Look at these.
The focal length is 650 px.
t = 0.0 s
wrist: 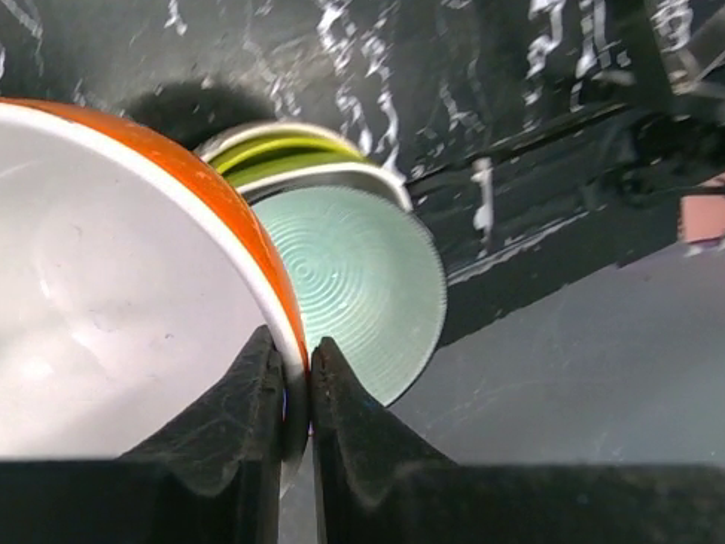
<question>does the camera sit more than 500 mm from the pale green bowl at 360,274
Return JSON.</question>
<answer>{"value": false}</answer>
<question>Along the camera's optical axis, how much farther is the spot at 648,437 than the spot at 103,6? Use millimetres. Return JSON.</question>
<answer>{"value_mm": 365}</answer>
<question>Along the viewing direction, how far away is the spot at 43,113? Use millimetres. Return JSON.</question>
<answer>{"value_mm": 105}</answer>
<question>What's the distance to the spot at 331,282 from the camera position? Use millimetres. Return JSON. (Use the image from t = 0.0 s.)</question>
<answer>{"value_mm": 263}</answer>
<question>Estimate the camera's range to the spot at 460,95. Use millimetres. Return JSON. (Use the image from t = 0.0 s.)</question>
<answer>{"value_mm": 396}</answer>
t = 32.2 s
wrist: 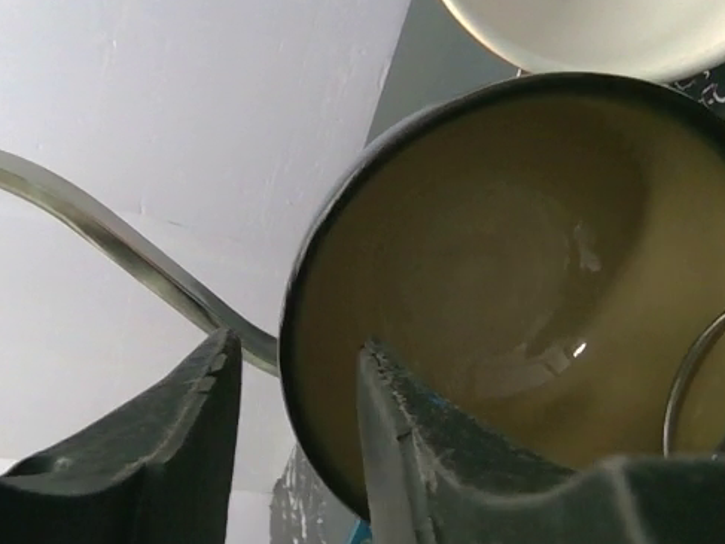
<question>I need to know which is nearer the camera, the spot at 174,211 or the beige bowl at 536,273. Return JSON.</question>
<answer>{"value": "beige bowl at 536,273"}</answer>
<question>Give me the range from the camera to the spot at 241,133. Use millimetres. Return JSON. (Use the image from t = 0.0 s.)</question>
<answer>{"value_mm": 275}</answer>
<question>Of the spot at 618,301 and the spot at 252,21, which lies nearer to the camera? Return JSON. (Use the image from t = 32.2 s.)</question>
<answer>{"value": "spot at 618,301"}</answer>
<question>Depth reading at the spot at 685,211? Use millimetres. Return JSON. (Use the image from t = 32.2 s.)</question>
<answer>{"value_mm": 162}</answer>
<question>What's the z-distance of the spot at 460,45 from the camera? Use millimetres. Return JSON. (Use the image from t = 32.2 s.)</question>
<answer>{"value_mm": 402}</answer>
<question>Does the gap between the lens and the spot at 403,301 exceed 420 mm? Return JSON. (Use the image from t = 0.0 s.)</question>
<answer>{"value": false}</answer>
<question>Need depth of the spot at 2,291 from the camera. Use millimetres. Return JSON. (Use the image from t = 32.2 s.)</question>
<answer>{"value_mm": 675}</answer>
